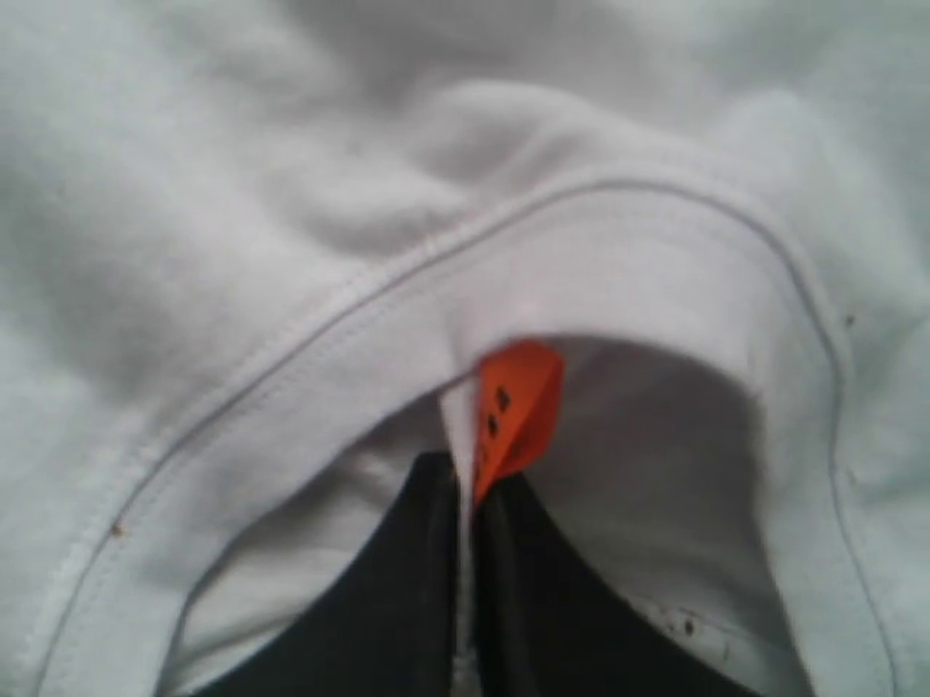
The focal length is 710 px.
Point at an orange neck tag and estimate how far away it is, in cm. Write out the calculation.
Position in the image: (513, 413)
Opposite edges: (514, 473), (521, 339)
Size in the image = sqrt((521 - 514)^2 + (473 - 339)^2) = 134 px
True size: about 2.1 cm
Depth = focal length * true size / size in the image = 710 * 2.1 / 134 = 11.1 cm
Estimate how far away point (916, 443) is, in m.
0.131
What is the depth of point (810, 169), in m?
0.121
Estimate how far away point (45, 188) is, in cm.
10.8
